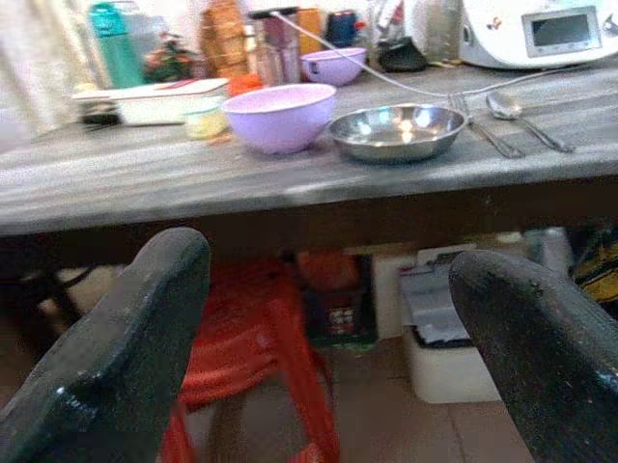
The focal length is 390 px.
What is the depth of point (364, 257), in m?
1.048
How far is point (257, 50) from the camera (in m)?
0.705
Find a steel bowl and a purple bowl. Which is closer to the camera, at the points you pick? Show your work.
Steel bowl: at (399, 132), depth ~ 48.8 cm
Purple bowl: at (279, 117), depth ~ 43.6 cm
Compare the depths: 43.6 < 48.8
Closer to the camera: purple bowl
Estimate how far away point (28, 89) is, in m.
0.962
